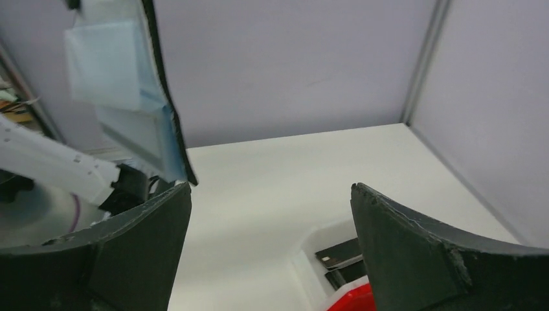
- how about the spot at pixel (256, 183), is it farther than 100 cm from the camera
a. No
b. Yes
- a.
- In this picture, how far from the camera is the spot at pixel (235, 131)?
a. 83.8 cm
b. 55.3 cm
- a.
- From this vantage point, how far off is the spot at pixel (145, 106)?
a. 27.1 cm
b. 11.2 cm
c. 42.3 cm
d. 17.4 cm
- d.
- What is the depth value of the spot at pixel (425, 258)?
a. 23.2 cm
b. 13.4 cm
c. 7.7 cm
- c.
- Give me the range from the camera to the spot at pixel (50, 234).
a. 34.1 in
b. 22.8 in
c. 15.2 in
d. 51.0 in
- b.
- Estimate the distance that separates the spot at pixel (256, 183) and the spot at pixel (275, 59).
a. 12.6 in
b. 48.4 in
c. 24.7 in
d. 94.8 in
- a.
